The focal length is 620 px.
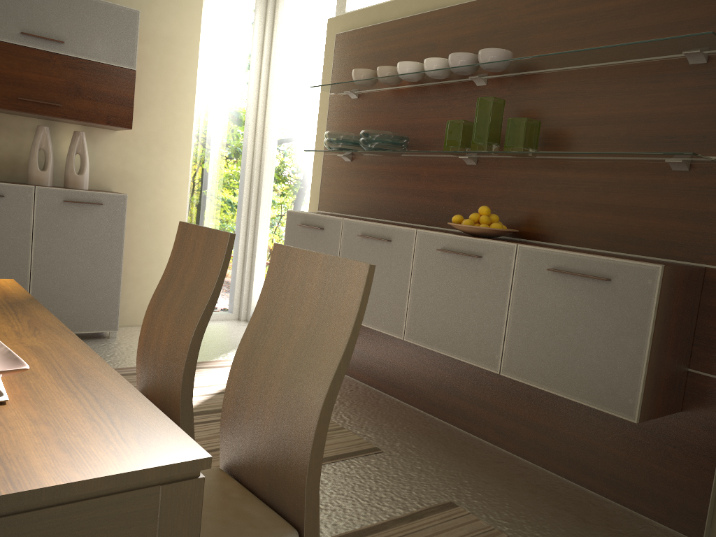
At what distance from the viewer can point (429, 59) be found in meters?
3.22

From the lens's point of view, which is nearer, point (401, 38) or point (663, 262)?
point (663, 262)

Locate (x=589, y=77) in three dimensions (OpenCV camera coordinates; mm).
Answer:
(1023, -846, 2745)

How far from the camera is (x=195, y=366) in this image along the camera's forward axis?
169cm

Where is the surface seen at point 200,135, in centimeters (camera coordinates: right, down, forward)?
(-127, -107, 500)

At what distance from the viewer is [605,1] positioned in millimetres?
2689

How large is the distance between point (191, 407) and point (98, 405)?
0.77 m

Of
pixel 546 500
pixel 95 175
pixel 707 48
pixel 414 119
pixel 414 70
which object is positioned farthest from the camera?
pixel 95 175

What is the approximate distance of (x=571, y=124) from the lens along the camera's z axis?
2809 millimetres

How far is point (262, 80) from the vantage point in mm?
5196

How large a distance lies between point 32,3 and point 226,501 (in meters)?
3.63

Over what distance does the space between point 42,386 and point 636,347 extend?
1.92 m

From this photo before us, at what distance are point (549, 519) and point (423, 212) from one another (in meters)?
1.76

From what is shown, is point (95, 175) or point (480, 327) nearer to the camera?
point (480, 327)

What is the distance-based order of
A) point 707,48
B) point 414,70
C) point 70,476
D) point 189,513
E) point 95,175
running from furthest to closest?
1. point 95,175
2. point 414,70
3. point 707,48
4. point 189,513
5. point 70,476

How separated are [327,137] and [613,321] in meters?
2.12

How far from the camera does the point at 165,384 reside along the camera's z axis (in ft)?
5.76

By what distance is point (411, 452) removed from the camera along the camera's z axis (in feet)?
9.59

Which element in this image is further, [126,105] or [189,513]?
[126,105]

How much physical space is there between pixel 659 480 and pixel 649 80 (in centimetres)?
161

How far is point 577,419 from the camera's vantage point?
2755mm

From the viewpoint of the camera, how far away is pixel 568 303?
7.93 ft

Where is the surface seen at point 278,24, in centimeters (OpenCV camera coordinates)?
(-66, -202, 514)
